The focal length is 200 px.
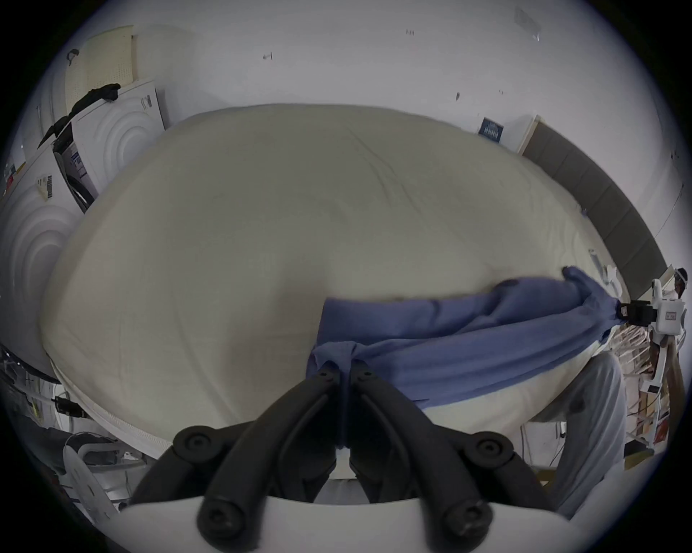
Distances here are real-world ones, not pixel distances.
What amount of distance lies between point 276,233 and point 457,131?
3.157ft

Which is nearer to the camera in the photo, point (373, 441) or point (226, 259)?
point (373, 441)

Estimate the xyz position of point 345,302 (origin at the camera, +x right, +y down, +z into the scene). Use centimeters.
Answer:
(-0.1, 2.1, 17.0)

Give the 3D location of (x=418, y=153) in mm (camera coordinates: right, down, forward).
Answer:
(167, -289, 401)

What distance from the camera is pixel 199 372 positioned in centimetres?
13.3

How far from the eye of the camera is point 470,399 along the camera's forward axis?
5.46 inches

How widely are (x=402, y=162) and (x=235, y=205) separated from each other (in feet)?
1.03

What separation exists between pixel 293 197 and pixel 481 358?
28.0cm

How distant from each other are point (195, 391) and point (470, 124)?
147.0 cm

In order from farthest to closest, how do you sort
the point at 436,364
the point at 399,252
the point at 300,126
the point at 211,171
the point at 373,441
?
1. the point at 300,126
2. the point at 211,171
3. the point at 399,252
4. the point at 436,364
5. the point at 373,441

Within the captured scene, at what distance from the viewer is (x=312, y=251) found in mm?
213

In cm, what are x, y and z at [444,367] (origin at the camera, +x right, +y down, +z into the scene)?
(7.1, 6.5, 12.8)

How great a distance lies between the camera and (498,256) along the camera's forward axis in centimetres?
24.7

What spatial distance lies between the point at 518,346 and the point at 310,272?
0.687 feet

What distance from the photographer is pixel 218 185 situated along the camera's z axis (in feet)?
0.88

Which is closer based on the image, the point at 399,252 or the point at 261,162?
the point at 399,252

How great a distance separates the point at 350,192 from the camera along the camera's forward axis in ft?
0.91

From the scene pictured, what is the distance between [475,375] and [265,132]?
0.60m

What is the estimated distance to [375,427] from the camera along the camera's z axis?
0.06m

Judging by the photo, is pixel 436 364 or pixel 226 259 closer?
pixel 436 364

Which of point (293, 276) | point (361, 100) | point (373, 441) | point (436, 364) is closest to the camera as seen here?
point (373, 441)

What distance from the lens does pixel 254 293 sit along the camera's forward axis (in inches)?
7.08

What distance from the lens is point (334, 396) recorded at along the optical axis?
3.18 inches
